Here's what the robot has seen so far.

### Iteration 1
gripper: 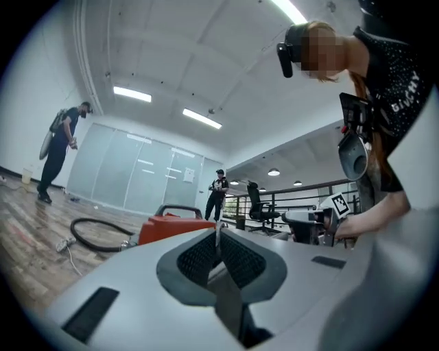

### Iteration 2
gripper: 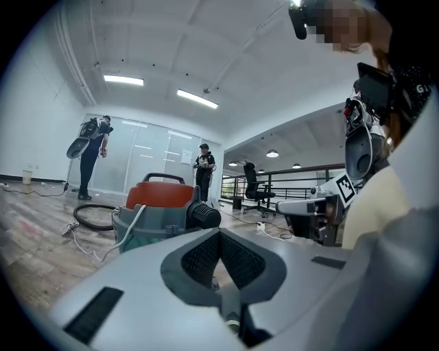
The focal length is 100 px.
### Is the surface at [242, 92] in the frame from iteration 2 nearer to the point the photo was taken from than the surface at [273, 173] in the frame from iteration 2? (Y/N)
N.

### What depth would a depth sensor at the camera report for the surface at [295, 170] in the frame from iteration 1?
It's 21.3 feet away.

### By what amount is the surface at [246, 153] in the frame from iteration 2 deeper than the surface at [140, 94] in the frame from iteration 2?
The surface at [246, 153] in the frame from iteration 2 sits 15.3 feet further back.

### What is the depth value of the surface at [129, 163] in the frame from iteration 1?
The surface at [129, 163] in the frame from iteration 1 sits about 8.7 feet away.

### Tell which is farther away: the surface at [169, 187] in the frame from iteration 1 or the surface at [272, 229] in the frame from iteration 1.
My answer is the surface at [169, 187] in the frame from iteration 1.

